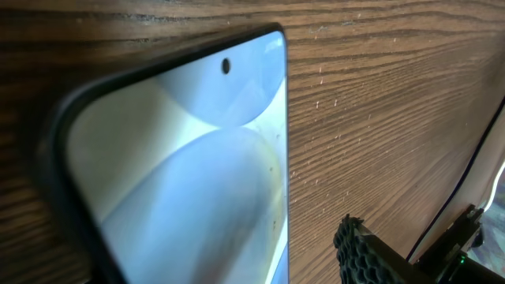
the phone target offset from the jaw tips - 0.022 m left; 0.040 m up; 0.009 m back
